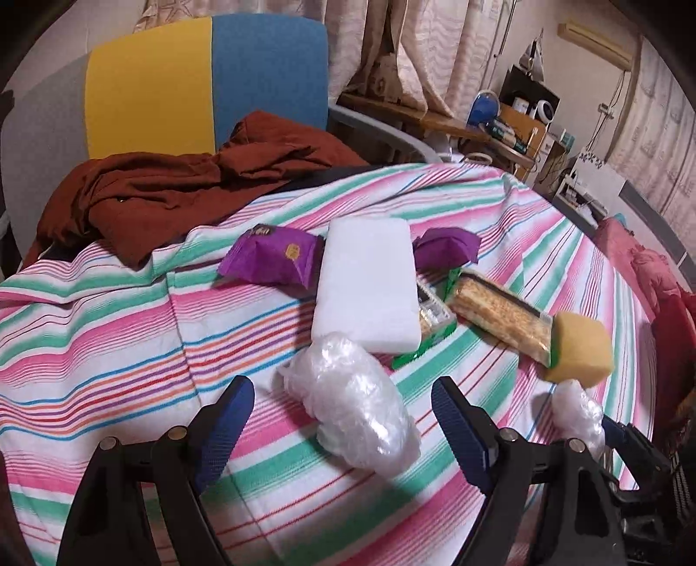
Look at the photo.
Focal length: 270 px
Say the depth of the cluttered wooden desk at (500,131). Answer in meters. Leave out the unit. 1.138
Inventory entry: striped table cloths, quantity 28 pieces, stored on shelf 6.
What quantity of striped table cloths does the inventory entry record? 28 pieces
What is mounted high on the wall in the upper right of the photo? An air conditioner
Tell me how far into the scene the rust-brown garment at (187,192) sits, measured from the camera. Answer in meters. Leave out the unit. 0.210
Say the depth of point (566,335). Answer in meters. Leave out the unit. 0.153
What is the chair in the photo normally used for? Sitting
Which is further off, the point at (368,283) or point (450,408)? point at (368,283)
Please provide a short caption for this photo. Assorted items on a striped cloth before a robotic gripper
